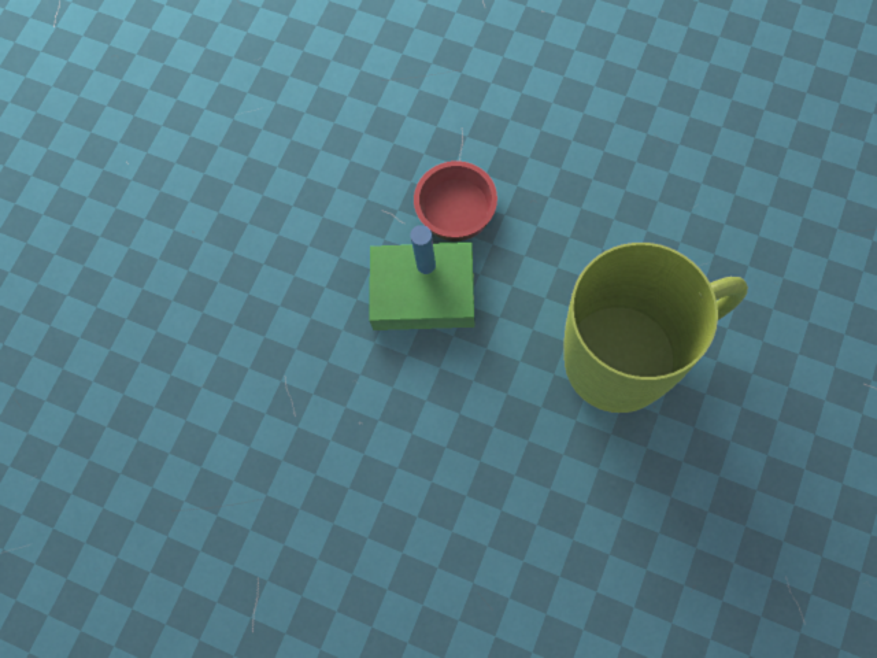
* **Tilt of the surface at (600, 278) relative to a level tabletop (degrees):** 89
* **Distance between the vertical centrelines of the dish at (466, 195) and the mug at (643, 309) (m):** 0.147
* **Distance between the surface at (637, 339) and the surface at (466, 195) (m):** 0.149
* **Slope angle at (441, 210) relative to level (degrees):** 0
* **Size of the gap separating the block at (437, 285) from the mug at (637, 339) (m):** 0.057
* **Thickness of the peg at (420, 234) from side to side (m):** 0.012
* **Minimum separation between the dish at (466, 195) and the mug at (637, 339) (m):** 0.085
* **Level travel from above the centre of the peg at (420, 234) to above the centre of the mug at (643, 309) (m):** 0.133
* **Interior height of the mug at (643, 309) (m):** 0.092
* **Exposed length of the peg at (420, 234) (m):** 0.047
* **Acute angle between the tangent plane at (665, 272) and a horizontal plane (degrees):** 89
